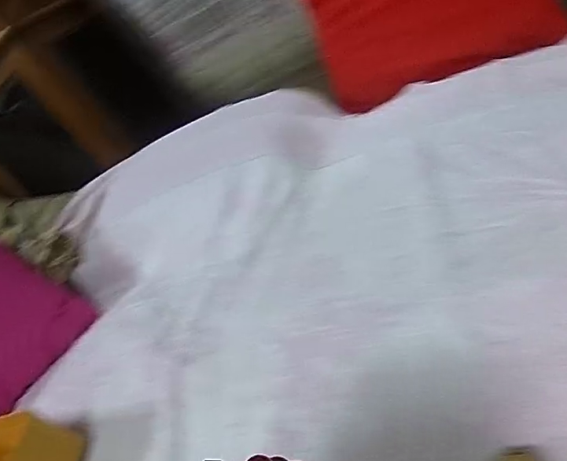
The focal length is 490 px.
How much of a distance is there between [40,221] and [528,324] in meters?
0.928

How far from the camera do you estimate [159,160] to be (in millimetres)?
736

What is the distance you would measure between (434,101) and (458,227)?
0.263 meters

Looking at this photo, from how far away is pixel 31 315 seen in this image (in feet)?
1.955

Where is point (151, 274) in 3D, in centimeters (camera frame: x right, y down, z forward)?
(-17.9, 5.8, 64.0)

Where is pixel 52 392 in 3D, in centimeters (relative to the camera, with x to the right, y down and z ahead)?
(-28.4, 18.9, 51.9)

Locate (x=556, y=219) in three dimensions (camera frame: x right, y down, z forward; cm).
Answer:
(18.6, -1.8, 29.4)

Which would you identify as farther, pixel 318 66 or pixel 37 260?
pixel 318 66

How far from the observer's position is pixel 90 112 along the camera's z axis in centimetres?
94.1

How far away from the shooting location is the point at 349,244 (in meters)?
0.406

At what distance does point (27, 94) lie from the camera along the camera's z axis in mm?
913

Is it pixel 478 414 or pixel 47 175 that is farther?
pixel 47 175

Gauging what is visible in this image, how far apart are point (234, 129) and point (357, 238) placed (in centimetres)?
32.7

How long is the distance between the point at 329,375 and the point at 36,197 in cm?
105.7

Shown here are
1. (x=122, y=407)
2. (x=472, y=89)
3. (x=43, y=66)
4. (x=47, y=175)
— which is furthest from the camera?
(x=47, y=175)

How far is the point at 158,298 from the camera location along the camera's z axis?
1.761 ft

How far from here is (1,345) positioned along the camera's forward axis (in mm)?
559

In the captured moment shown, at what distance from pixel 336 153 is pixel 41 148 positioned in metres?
0.771

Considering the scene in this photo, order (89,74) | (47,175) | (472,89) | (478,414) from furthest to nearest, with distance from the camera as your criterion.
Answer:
(47,175) → (89,74) → (472,89) → (478,414)

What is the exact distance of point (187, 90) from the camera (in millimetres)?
1095

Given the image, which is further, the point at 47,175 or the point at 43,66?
the point at 47,175

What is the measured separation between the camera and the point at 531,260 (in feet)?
0.914

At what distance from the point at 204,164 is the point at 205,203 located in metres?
0.068
